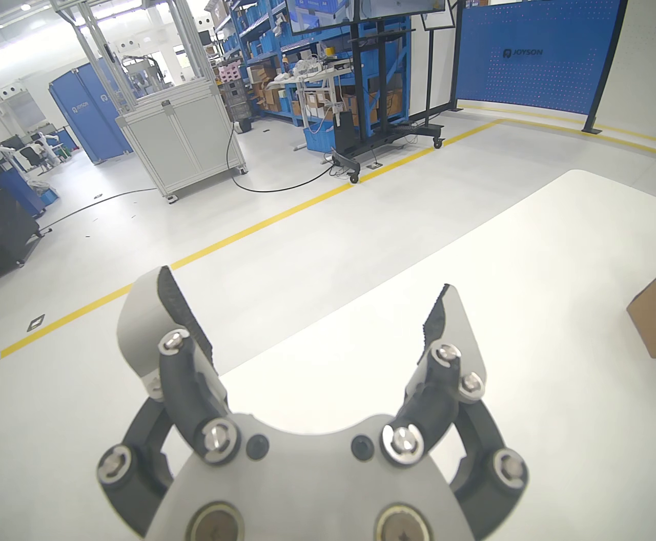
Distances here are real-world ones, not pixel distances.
The estimated distance from the spot at (162, 155) to the spot at (116, 132) is 3.45 m.
The distance between the lens and the spot at (104, 188) is 3.45 m.
The camera is separated from the spot at (116, 132) by 4.41 m.
